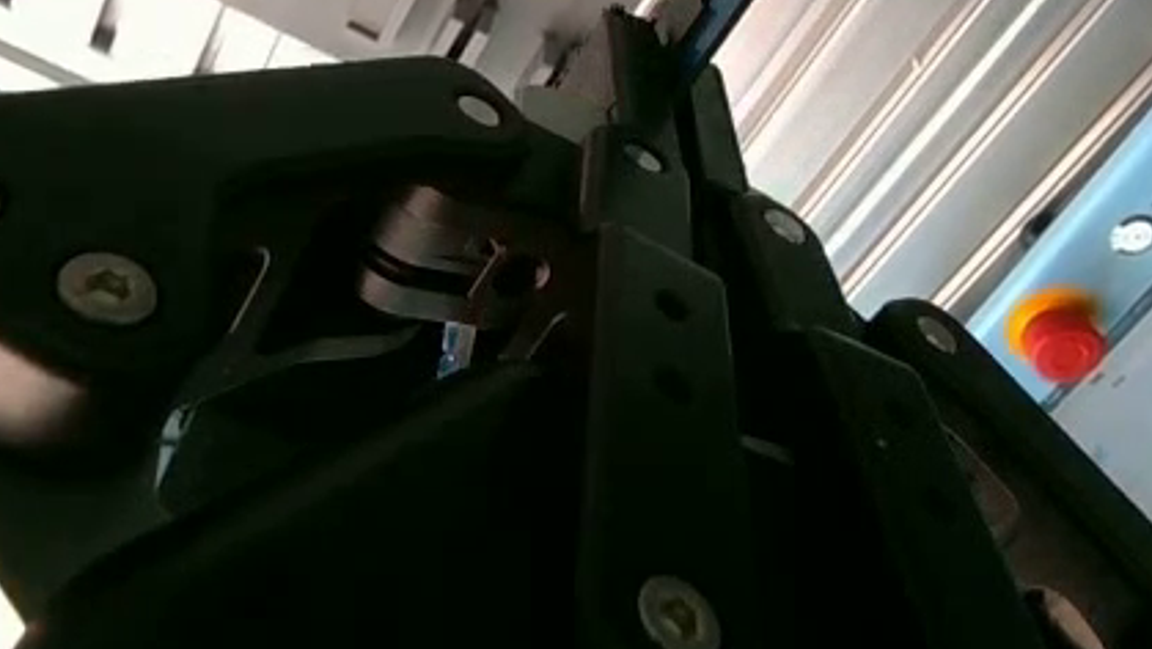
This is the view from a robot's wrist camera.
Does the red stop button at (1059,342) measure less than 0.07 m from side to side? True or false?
true
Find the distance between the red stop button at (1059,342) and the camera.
417 mm from the camera.
